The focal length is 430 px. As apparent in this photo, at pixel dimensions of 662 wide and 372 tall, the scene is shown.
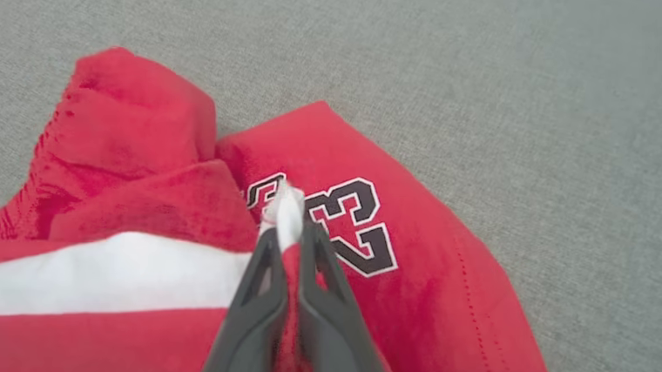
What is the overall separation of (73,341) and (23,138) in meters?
0.146

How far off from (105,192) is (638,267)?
20.8cm

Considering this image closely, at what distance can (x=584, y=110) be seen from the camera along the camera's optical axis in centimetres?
22.2

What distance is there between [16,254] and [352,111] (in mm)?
158

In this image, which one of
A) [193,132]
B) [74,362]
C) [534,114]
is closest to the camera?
[74,362]

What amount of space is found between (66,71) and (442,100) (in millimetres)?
219

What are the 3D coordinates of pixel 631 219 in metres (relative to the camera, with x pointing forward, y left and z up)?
(0.193, -0.126, -0.014)

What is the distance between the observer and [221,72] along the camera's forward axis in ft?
0.774

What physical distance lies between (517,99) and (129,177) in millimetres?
187

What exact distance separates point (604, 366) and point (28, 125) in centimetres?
29.1

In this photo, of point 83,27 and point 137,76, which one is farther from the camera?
point 83,27

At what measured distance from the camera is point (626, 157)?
208 mm

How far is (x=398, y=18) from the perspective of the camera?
0.841 ft

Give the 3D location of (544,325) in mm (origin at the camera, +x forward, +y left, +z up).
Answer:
(172, -79, -52)

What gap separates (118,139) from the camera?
0.152 meters

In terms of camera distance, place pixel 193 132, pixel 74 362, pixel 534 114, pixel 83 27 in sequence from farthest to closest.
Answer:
pixel 83 27
pixel 534 114
pixel 193 132
pixel 74 362

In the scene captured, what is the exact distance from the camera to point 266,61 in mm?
240

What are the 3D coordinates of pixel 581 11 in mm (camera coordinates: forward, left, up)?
(255, -143, 100)

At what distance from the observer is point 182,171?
0.484ft

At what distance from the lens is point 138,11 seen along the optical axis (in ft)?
0.878

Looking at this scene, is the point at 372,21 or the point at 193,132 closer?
the point at 193,132

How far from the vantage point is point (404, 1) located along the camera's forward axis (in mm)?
264

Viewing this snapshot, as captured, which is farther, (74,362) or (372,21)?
(372,21)
